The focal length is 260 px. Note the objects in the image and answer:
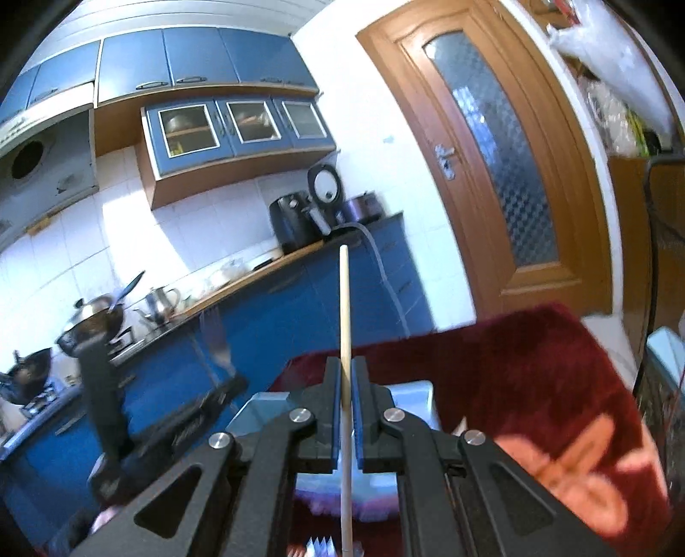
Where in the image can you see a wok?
[92, 324]

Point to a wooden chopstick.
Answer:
(343,309)

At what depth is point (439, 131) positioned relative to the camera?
106.0cm

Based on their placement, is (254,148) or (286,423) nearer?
(286,423)

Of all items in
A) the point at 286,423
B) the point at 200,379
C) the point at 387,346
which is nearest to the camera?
the point at 286,423

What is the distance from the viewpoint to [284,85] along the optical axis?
1.102m

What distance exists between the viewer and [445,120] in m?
1.007

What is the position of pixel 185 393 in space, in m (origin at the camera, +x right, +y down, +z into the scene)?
(-0.447, 0.272, 0.610)

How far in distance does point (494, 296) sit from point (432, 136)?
91.6 centimetres

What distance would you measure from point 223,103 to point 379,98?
83.9 cm

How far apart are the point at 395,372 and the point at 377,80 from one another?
1.510m

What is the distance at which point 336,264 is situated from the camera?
107.3cm

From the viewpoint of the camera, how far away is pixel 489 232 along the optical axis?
1.157 m

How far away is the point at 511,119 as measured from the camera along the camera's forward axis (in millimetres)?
816

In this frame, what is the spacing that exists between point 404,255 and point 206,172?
1121 mm

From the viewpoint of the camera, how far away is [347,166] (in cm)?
150.5

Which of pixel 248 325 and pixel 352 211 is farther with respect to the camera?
pixel 352 211

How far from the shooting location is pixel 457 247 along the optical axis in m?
1.327

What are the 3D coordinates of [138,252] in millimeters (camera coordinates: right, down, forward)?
(-936, -207, 922)
